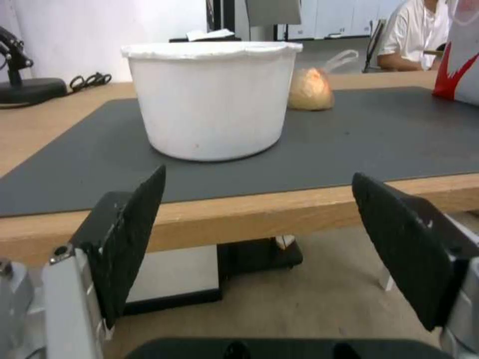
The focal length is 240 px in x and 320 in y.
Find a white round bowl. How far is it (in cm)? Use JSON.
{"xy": [212, 97], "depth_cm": 25.7}
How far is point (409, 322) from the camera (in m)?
1.052
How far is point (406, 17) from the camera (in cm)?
183.2
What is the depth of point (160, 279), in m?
1.065
